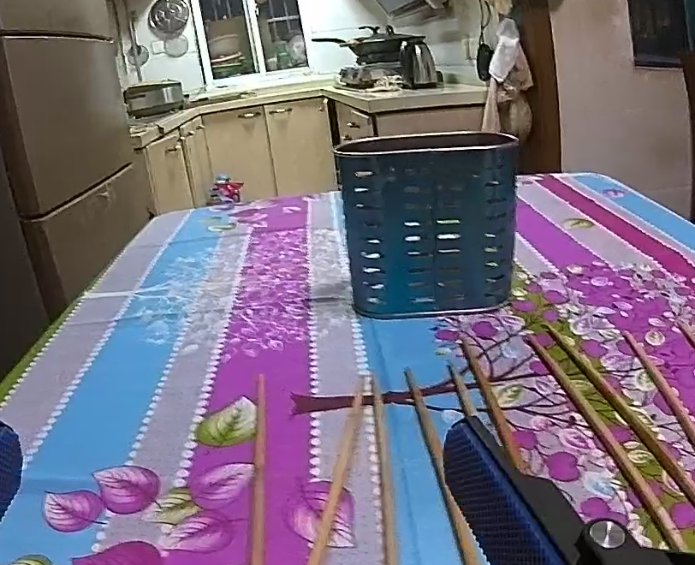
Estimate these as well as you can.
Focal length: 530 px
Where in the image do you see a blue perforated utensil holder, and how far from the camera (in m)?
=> column 429, row 226, 0.42 metres
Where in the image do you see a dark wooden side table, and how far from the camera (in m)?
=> There isn't a dark wooden side table in this view.
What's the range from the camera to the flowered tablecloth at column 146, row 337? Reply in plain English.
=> The camera is 0.45 metres from the flowered tablecloth at column 146, row 337.
